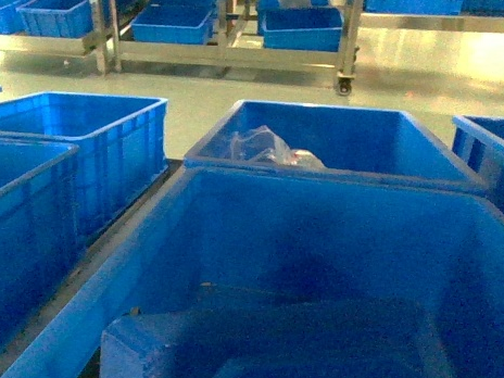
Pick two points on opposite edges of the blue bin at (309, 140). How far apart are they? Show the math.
True size ≈ 34.0 cm
Edge pixels: (210, 131), (451, 154)
Size in the image = √((451 - 210)² + (154 - 131)²) = 242 px
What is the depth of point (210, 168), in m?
0.516
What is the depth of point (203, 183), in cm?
51.3
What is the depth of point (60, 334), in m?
0.238
